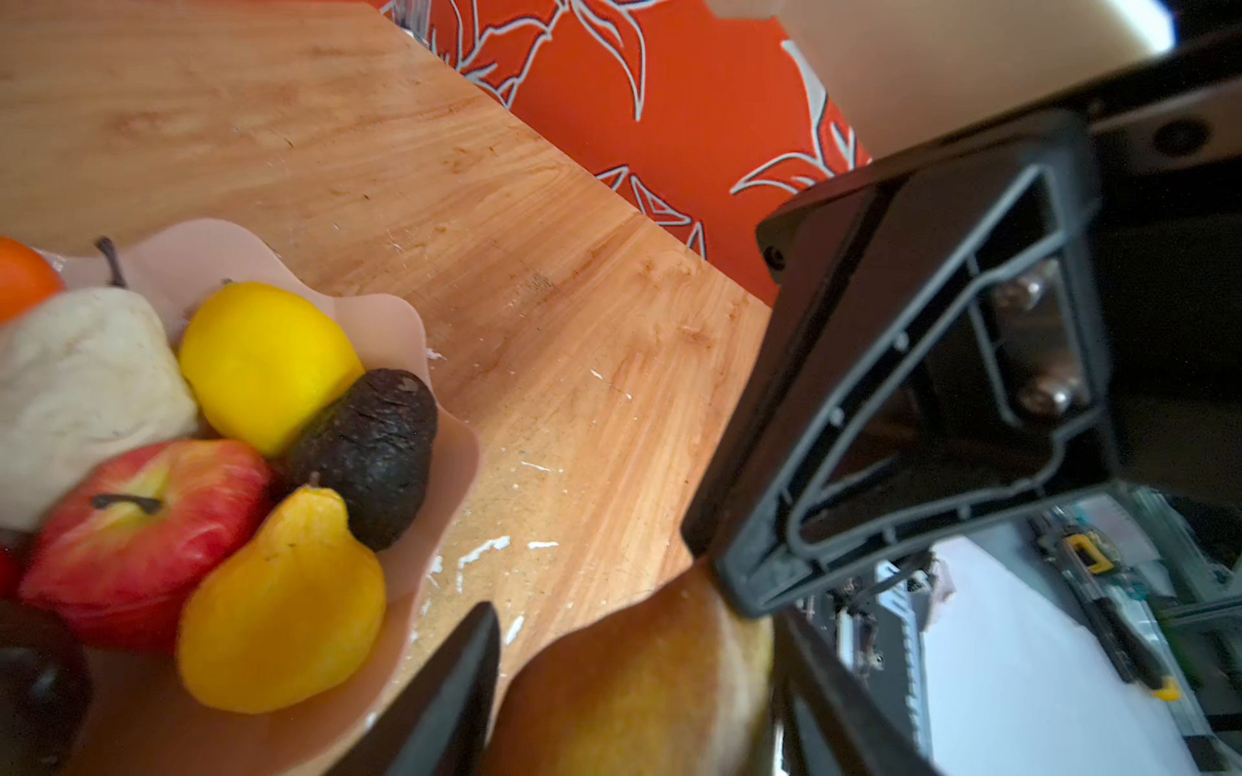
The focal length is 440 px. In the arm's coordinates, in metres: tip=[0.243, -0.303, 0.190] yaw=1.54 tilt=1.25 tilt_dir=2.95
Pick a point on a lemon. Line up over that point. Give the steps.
Lemon: at (264, 363)
Spot straight below the gripper: (627, 624)
Gap right in the image ≈ -0.129 m
Gap up in the image ≈ 0.108 m
Image right, in the arm's axes = (cos(yaw), sin(yaw)) = (cos(1.54), sin(1.54)) = (0.031, 1.000)
Image up, in the arm's axes = (-sin(yaw), cos(yaw)) = (-1.000, 0.031)
Move = gap right × image right + gap up × image up = -0.129 × (0.031, 1.000) + 0.108 × (-1.000, 0.031) = (-0.112, -0.126) m
Goal = tip + move = (0.243, -0.303) + (-0.112, -0.126) = (0.131, -0.429) m
Distance to move = √((-0.112)² + (-0.126)²) = 0.169 m
Already lined up (within 0.02 m)? 0.169 ≥ 0.02, so no
